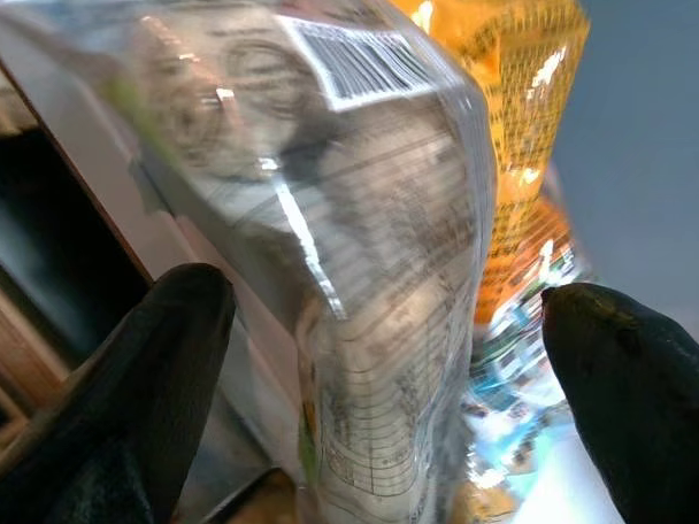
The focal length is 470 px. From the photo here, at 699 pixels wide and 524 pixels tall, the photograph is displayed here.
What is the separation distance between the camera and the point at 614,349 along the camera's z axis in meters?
0.08

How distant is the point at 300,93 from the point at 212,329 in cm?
4.4

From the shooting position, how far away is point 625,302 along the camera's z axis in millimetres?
84

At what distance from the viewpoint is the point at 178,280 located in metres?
0.08

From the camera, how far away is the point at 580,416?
87mm

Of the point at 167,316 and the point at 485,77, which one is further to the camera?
the point at 485,77

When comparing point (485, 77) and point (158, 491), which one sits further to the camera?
point (485, 77)

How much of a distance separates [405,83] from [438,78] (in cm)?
1.4

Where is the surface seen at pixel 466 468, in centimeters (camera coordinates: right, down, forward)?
(3.3, 5.9, 13.2)

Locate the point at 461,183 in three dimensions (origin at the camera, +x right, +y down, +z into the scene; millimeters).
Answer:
(23, -16, 94)

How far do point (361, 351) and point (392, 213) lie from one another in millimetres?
23

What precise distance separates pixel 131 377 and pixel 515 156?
101mm

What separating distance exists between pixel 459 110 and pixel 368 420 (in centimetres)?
6.6

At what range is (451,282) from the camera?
91mm

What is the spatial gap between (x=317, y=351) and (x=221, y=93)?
1.64 inches

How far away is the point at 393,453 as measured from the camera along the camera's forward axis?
8.3cm

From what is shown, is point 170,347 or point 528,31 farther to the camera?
point 528,31

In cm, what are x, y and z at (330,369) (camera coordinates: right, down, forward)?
(-0.3, 1.7, 7.3)

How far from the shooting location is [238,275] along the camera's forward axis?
0.09 metres

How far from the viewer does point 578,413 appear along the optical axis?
0.09 m

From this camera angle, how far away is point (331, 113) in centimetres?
7.3
